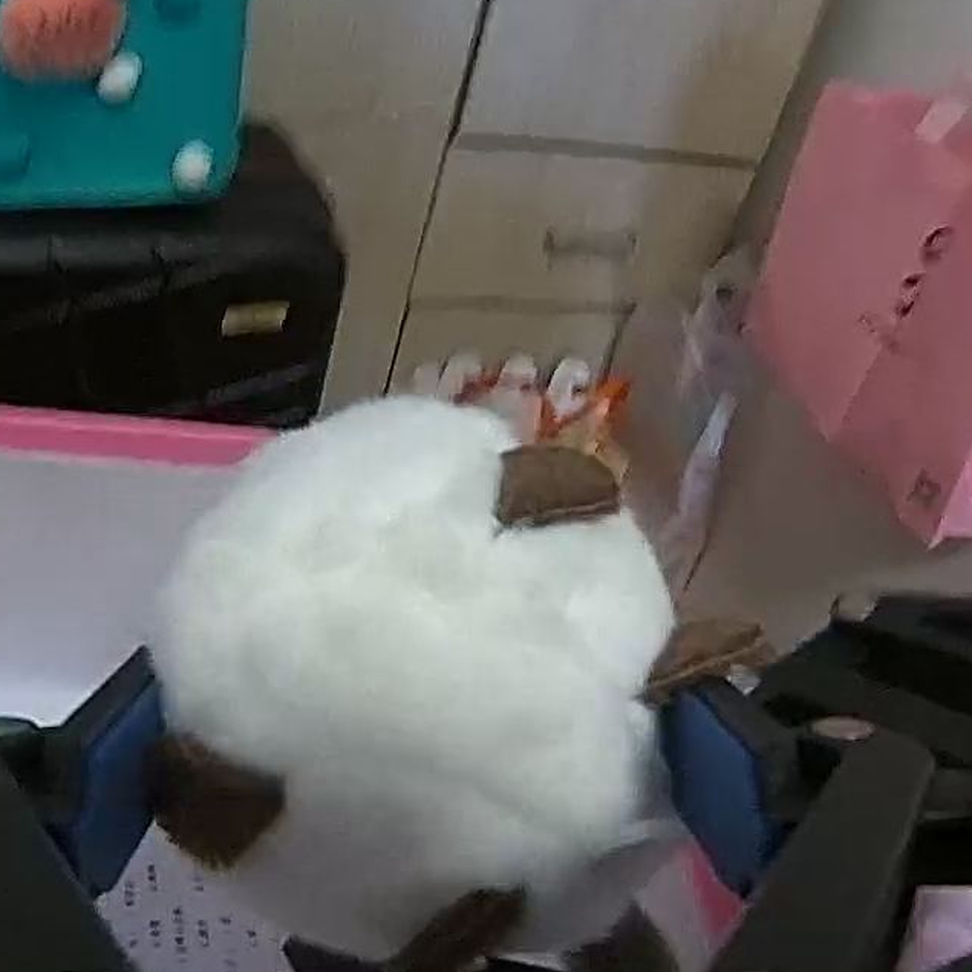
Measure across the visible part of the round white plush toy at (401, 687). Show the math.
True size: about 5.8 cm
Endpoints: (157, 684), (649, 691)
Apparent size = sqrt((649 - 157)^2 + (691 - 684)^2) = 492 px
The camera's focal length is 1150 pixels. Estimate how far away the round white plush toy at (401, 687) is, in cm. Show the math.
Depth = focal length * true size / apparent size = 1150 * 5.8 / 492 = 13.6 cm
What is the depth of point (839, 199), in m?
0.895
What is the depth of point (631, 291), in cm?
122.6
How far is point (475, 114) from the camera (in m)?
1.028
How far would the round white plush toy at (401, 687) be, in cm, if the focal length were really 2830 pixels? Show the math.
Depth = focal length * true size / apparent size = 2830 * 5.8 / 492 = 33.4 cm
